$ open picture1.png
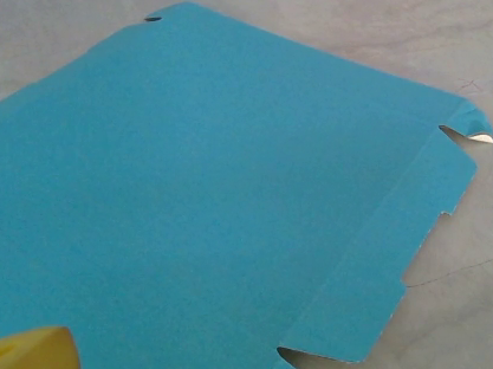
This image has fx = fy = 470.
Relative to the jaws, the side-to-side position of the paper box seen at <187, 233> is 1.9 inches to the left.
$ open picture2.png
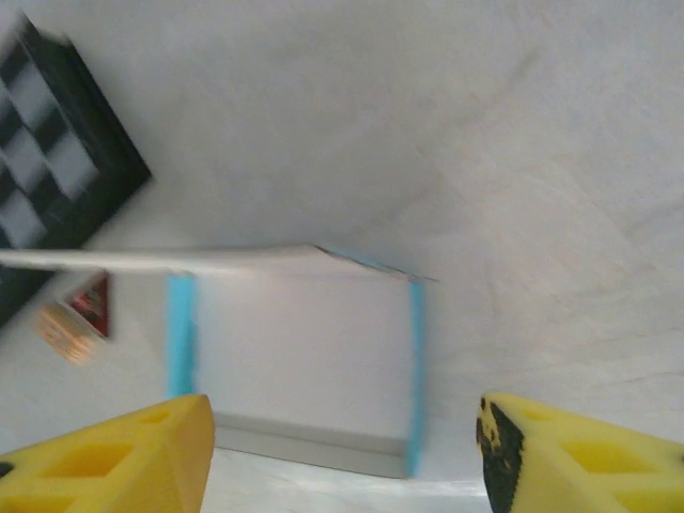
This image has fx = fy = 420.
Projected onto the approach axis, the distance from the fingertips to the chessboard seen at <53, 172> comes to 11.4 inches.
